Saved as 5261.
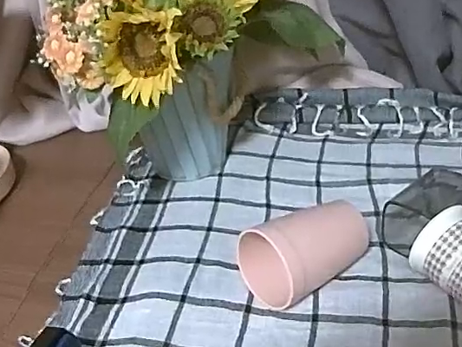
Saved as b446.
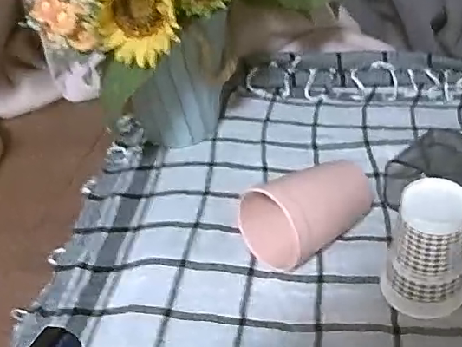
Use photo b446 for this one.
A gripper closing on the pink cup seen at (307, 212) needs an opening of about 0.068 metres.
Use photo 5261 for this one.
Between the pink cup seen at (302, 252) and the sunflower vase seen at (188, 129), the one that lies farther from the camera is the sunflower vase.
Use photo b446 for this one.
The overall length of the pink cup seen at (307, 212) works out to 0.119 metres.
